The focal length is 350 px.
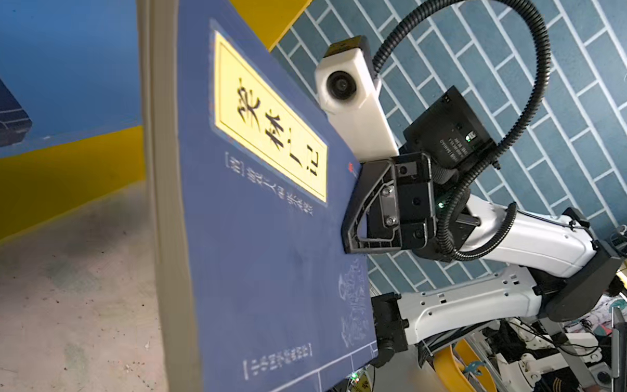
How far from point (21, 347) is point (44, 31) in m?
0.246

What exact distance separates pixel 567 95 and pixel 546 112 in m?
0.038

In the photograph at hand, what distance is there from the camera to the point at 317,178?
18.4 cm

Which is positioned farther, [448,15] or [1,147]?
[448,15]

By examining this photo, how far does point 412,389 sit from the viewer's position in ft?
2.362

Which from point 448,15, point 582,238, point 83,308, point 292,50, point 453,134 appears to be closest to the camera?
point 453,134

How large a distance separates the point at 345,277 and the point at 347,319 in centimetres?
2.2

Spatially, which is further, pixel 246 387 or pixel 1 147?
pixel 1 147

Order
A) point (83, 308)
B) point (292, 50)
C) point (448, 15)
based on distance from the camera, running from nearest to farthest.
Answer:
point (83, 308) < point (448, 15) < point (292, 50)

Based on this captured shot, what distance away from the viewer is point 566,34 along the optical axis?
63.5 cm

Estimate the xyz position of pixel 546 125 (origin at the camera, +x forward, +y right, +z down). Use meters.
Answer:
(0.678, 0.442, -0.120)

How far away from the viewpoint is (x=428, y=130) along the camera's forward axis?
0.322 metres

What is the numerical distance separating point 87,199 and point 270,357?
39.2cm

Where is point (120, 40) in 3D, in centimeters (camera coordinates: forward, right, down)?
(39.6, -19.8, -14.5)

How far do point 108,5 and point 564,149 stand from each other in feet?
2.482

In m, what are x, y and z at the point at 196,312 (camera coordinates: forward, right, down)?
(0.084, -0.029, 0.027)

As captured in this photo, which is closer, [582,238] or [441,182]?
[441,182]

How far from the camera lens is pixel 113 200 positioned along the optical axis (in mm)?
449

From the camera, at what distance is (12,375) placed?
271mm

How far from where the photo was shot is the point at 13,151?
0.242 meters

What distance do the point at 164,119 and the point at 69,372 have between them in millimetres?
317

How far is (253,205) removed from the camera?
0.121 meters

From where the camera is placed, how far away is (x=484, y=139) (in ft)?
0.997
